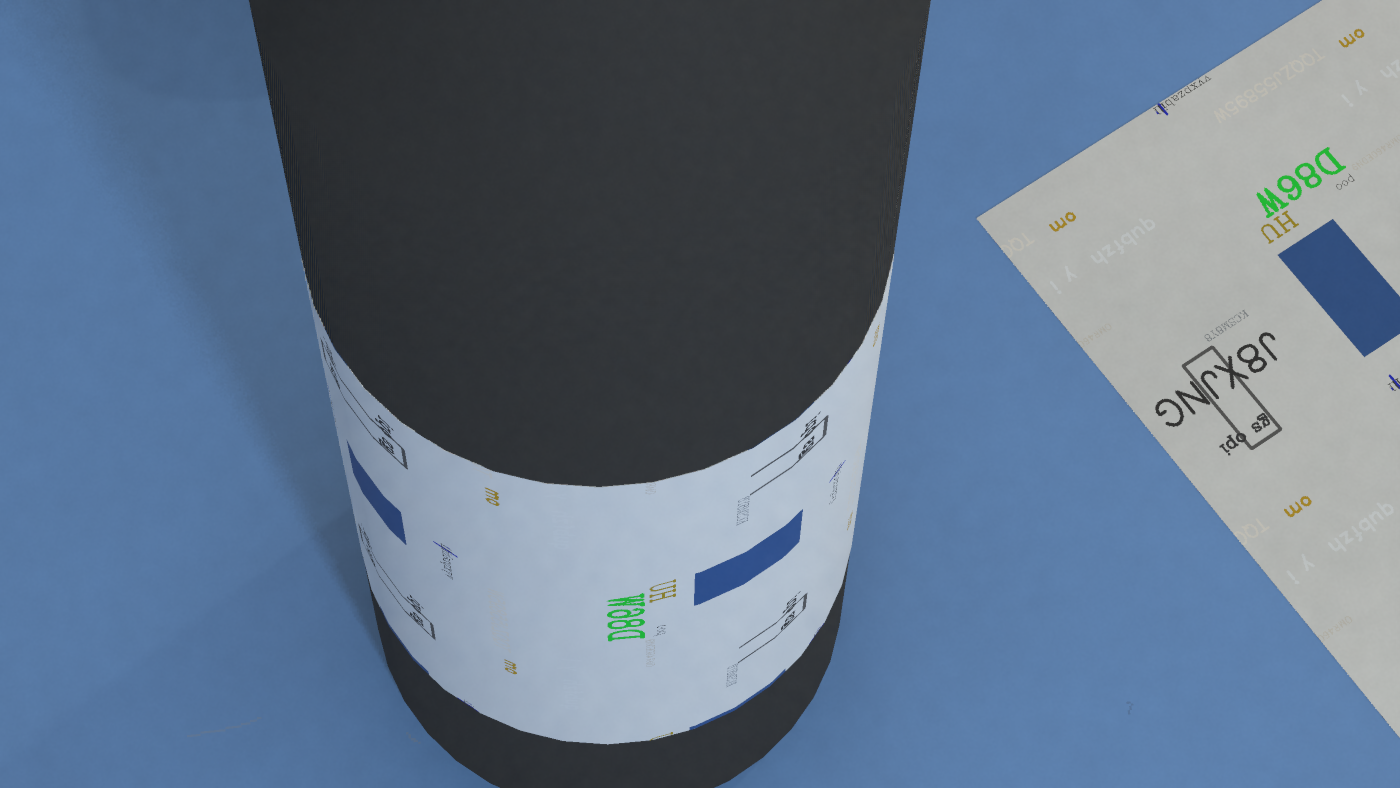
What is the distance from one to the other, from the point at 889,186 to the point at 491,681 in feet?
0.498

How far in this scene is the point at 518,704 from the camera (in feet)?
1.906

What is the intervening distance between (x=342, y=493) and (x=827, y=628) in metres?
0.103

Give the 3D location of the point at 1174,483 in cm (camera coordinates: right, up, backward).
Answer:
(9.1, -1.7, -65.8)

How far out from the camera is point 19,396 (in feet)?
2.172

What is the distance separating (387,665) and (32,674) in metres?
0.066

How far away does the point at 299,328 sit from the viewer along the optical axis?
669 millimetres

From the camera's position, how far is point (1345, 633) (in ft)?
2.118

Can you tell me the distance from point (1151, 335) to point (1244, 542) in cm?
4.6

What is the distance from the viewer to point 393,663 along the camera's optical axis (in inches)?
24.64

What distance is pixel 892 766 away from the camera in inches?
24.95

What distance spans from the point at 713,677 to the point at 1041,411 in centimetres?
11.8

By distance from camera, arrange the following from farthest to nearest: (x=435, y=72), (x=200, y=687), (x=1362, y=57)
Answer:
(x=1362, y=57), (x=200, y=687), (x=435, y=72)

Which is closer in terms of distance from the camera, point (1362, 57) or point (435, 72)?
point (435, 72)

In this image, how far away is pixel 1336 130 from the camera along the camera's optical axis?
0.690 meters

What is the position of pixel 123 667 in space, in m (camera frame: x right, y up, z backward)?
(-0.108, -0.051, -0.640)

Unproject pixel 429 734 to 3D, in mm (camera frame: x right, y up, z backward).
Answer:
(-50, -63, -634)

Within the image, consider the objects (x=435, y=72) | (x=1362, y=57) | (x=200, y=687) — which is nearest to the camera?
(x=435, y=72)

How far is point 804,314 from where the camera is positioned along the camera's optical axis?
461 millimetres

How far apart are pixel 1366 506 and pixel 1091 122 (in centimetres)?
9.7

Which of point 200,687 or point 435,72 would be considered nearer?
point 435,72

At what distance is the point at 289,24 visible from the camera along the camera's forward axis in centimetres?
42.2
